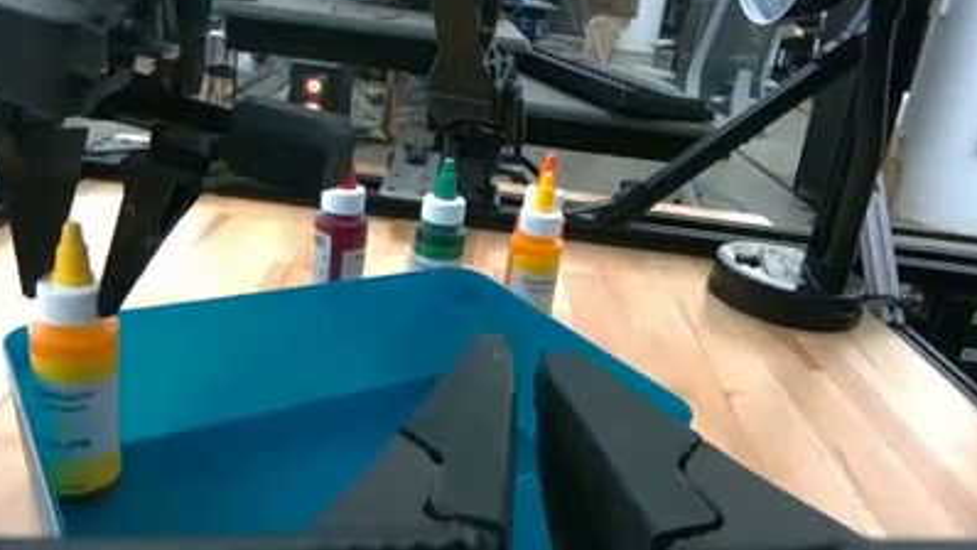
* **fingertips → the yellow-topped food coloring bottle (cm):** 29.7
